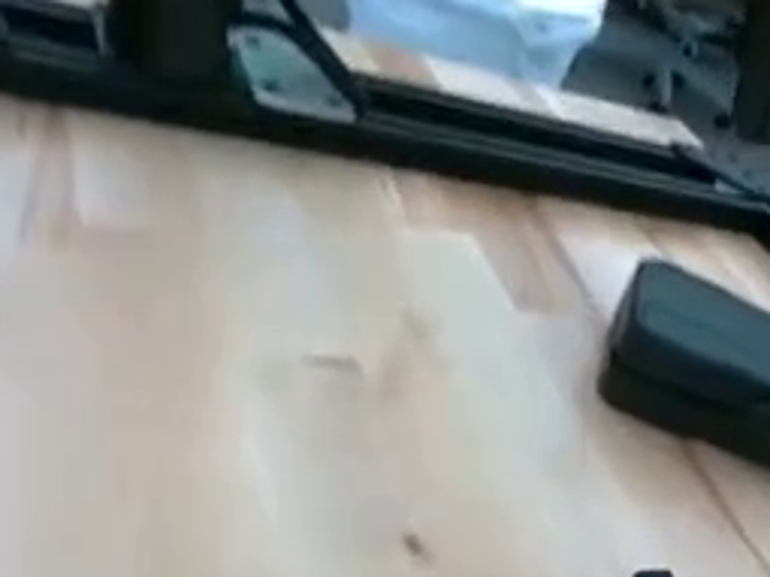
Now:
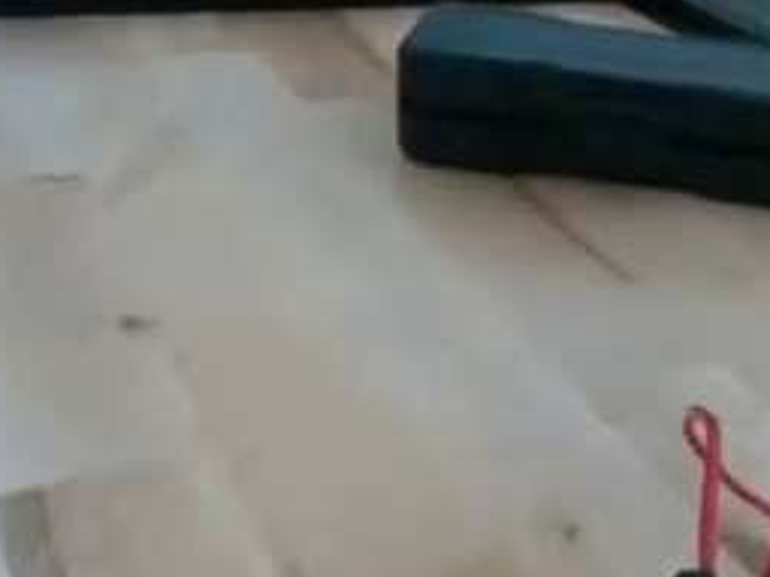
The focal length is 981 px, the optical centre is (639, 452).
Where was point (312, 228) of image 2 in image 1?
[536, 464]
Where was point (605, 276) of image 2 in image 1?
[755, 569]
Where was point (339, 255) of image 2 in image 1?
[559, 501]
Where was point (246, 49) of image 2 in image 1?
[465, 230]
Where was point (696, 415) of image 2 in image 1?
out of view
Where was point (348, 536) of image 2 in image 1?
out of view
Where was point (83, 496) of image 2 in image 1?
out of view
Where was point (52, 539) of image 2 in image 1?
out of view
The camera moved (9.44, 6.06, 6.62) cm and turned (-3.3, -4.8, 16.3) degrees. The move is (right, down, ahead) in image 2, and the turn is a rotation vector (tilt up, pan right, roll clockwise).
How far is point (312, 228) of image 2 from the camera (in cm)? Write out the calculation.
In image 1: (536, 464)
Lens distortion: small
Without the rotation = (536, 464) rotated by (3.3, 4.8, -16.3) degrees = (617, 425)
Shift in x = 617 - 312 = 305 px
Pixels from centre = 617 - 639 = -22 px
Depth = (focal length * move right - pixels from centre * move ahead) / shift = (981 * 9.44 - (-22) * 6.62) / 305 = (9260.64 - (-145.64)) / 305 = 9406.28 / 305 = 30.8 cm
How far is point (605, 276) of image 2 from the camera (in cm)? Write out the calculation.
In image 1: (755, 569)
Lens distortion: small
Without the rotation = (755, 569) rotated by (3.3, 4.8, -16.3) degrees = (858, 465)
Shift in x = 858 - 605 = 253 px
Pixels from centre = 858 - 639 = 219 px
Depth = (focal length * move right - pixels from centre * move ahead) / shift = (981 * 9.44 - 219 * 6.62) / 253 = (9260.64 - 1449.78) / 253 = 7810.86 / 253 = 30.9 cm
